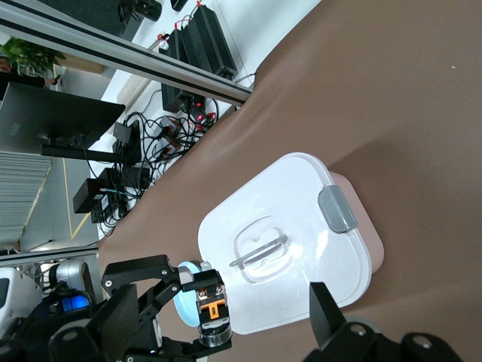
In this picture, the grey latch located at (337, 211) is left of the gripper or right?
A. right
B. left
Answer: A.
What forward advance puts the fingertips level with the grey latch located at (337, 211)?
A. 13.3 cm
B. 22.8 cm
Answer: B.
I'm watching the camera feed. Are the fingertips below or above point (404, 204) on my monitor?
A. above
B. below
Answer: B.
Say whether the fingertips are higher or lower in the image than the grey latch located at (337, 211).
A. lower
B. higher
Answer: A.
